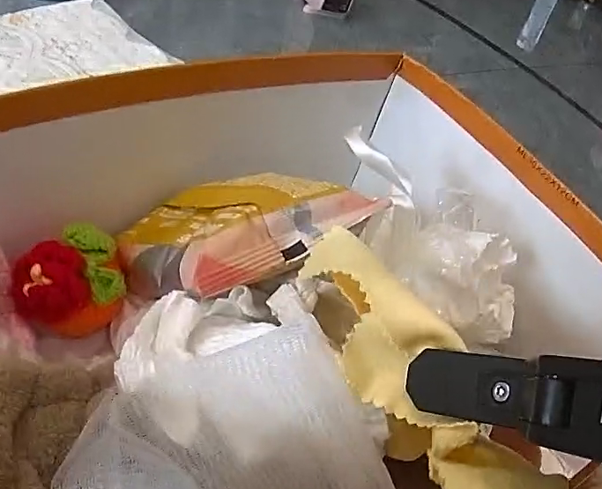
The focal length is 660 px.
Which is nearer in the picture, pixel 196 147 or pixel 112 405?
pixel 112 405

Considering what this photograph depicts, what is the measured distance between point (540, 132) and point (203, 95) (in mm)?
1489

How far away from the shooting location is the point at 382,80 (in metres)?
0.327

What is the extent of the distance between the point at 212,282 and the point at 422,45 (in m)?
1.711

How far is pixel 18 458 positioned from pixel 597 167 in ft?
5.425

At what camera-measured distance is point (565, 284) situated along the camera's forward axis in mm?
282

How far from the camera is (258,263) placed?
0.699ft

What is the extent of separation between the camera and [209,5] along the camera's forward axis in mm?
1599

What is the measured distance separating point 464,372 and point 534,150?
4.774 ft

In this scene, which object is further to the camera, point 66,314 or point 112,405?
point 66,314

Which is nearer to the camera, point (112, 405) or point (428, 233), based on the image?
point (112, 405)

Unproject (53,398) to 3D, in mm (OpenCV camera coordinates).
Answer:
(-68, 41, 168)

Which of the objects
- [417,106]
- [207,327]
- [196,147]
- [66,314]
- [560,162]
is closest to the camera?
[207,327]

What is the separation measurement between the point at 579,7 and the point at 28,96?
3408 mm

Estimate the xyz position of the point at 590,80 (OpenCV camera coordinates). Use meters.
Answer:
(1.003, -0.612, 2.094)

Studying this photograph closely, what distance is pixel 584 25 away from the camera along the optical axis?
2740mm

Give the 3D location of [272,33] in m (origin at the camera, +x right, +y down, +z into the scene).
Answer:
(-0.059, -0.523, 1.553)

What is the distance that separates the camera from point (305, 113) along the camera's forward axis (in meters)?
0.305

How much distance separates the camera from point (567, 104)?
1.813 meters

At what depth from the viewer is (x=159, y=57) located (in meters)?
0.483

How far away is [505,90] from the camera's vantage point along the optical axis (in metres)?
1.713

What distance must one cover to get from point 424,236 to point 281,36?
4.634 feet

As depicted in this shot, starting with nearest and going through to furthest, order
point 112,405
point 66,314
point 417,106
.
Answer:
point 112,405 < point 66,314 < point 417,106
